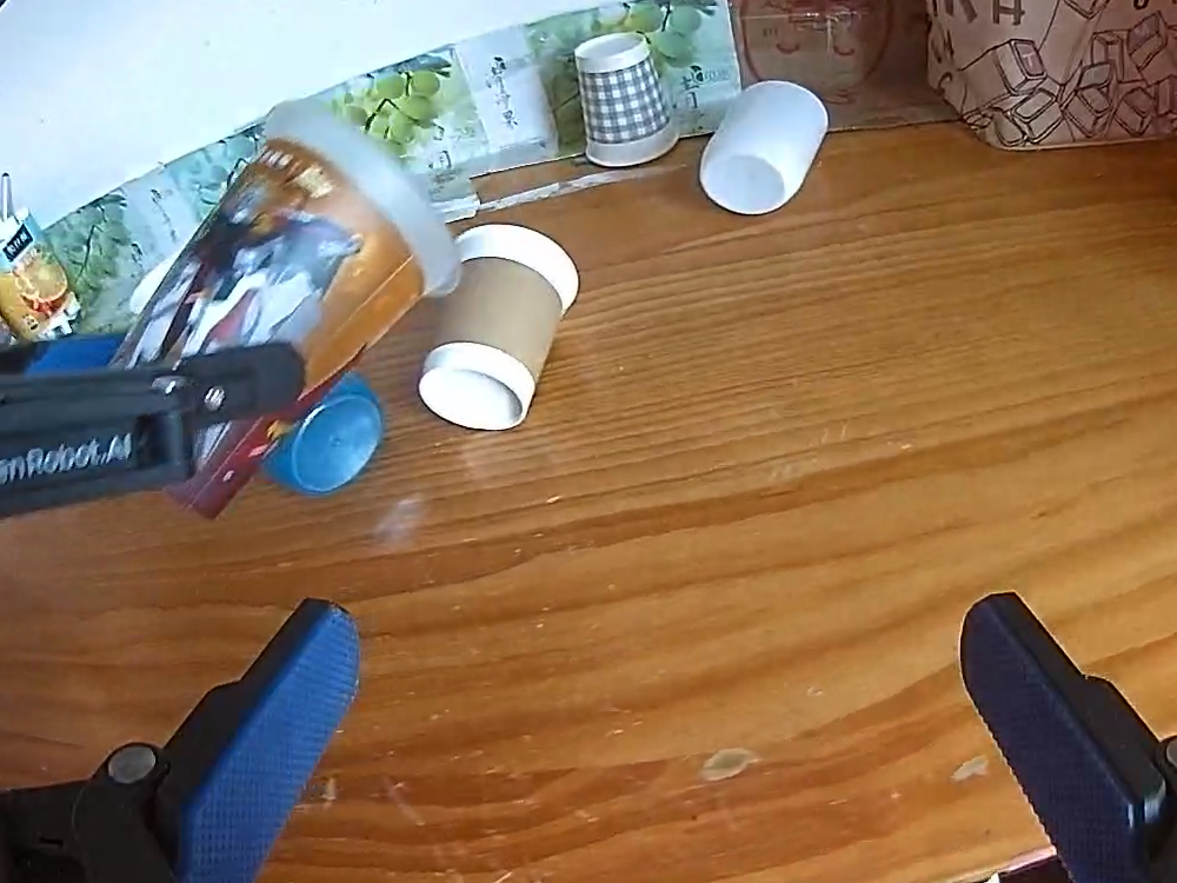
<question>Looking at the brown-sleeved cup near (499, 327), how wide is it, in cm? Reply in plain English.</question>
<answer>The span of the brown-sleeved cup near (499, 327) from edge to edge is 5.5 cm.</answer>
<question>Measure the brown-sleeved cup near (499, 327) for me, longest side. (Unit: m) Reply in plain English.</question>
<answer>The estimated length of the brown-sleeved cup near (499, 327) is 0.101 m.</answer>
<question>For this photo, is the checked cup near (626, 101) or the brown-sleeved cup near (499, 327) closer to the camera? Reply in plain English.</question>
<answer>Measured from the camera, the closer of the checked cup near (626, 101) and the brown-sleeved cup near (499, 327) is the brown-sleeved cup.</answer>
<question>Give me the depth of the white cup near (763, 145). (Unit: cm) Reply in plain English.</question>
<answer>Along the camera's viewing axis, the white cup near (763, 145) is 40.4 cm out.</answer>
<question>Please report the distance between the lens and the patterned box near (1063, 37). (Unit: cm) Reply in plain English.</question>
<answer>Relative to the camera, the patterned box near (1063, 37) sits at a depth of 38.1 cm.</answer>
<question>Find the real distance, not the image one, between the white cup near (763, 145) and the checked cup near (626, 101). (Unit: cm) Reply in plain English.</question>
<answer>In the real scene, the white cup near (763, 145) and the checked cup near (626, 101) are separated by 12.7 cm, point to point.</answer>
